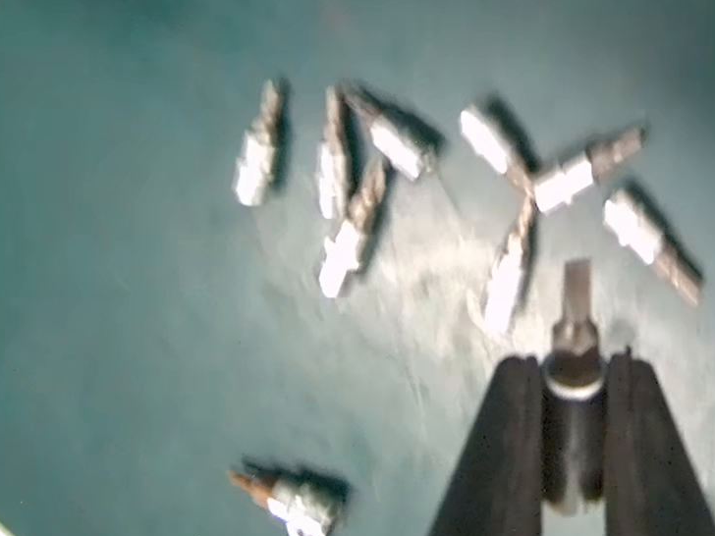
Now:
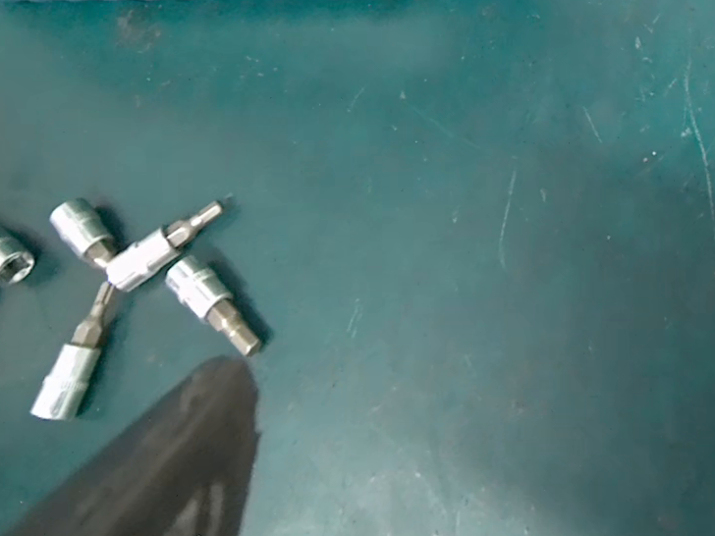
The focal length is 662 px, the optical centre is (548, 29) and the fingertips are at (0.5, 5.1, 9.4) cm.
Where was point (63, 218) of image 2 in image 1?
[471, 126]
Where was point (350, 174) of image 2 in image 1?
out of view
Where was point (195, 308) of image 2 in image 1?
[641, 253]
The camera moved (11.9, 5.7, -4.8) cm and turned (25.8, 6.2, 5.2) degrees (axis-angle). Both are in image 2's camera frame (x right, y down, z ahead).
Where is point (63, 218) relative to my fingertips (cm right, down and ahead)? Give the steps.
In image 1: (471, 126)
Lens distortion: small
With the camera's turn undone = (471, 126) rotated by (-25.8, -6.2, -5.2) degrees = (400, 497)
Shift in x = 400 − 63 = 337 px
Pixels from centre = 400 − 548 = -148 px
Depth = (focal length × move right − pixels from centre × move ahead) ÷ shift = (662 × 11.9 − (-148) × (-4.8)) ÷ 337 = (7877.8 − 710.4) ÷ 337 = 7167.4 ÷ 337 = 21.3 cm
Right of the camera ≈ -15.7 cm
Down from the camera ≈ 5.7 cm
From the fingertips = (right, down, depth) − fingertips = (-15.7, 5.7, 21.3) − (0.5, 5.1, 9.4) = (-16.2, 0.6, 11.9) cm
Would the fingertips close on that exact spot? no
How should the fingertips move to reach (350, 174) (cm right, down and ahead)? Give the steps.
In image 1: out of view, so can't triangulate
Estimated depth ≈ 21.6 cm
Right of the camera ≈ -6.5 cm
Down from the camera ≈ 4.4 cm
From the fingertips = (right, down, depth) − fingertips = (-6.5, 4.4, 21.6) − (0.5, 5.1, 9.4) = (-7.0, -0.7, 12.2) cm
Would the fingertips close on that exact spot? no
